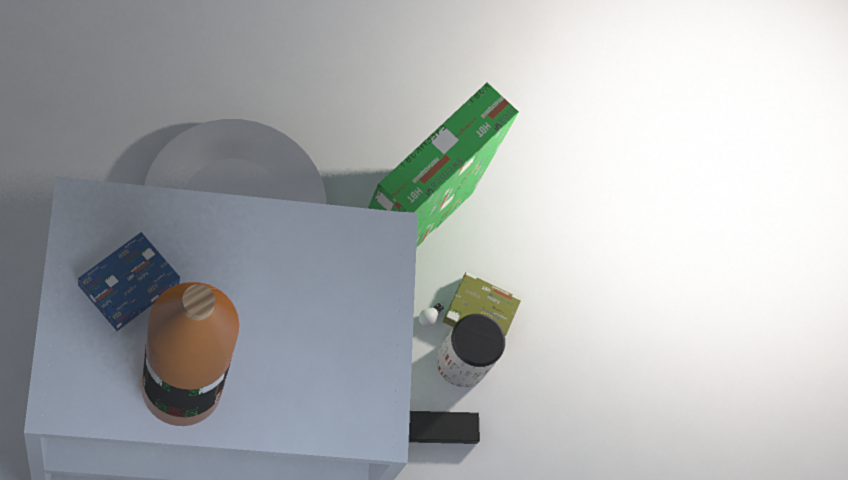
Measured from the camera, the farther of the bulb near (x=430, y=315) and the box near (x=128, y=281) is the bulb.
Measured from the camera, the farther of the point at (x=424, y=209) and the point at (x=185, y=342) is the point at (x=424, y=209).
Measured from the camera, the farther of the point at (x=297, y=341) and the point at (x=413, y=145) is the point at (x=413, y=145).
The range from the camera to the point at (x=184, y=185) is 2.31 m.
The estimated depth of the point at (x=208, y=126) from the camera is 2.33 m.
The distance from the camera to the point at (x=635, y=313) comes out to 2.38 m.
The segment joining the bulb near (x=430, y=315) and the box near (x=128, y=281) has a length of 0.57 m.
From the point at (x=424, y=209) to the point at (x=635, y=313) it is 0.43 m.
